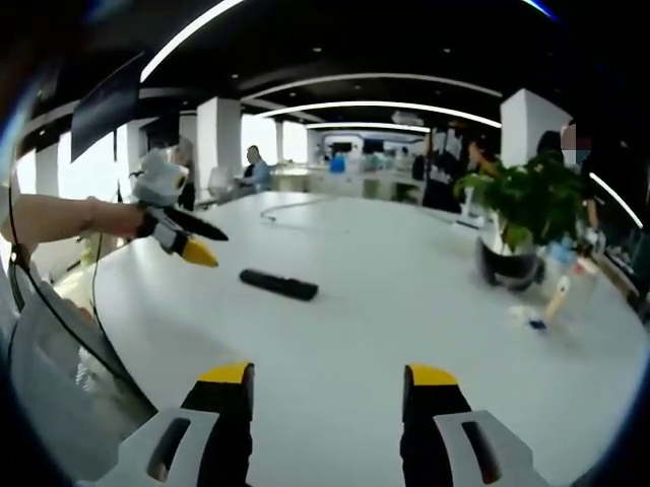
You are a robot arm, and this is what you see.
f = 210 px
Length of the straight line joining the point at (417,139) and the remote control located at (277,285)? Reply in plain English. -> Looks like 593.2 cm.
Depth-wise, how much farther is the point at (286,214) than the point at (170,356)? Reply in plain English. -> Around 58.7 cm, I think.
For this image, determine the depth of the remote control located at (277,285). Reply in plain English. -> It's roughly 35.4 cm from the lens.
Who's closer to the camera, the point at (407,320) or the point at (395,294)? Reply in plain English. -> That's the point at (407,320).
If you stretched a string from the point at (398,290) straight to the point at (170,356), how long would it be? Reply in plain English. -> Straight line: 37.4 cm.
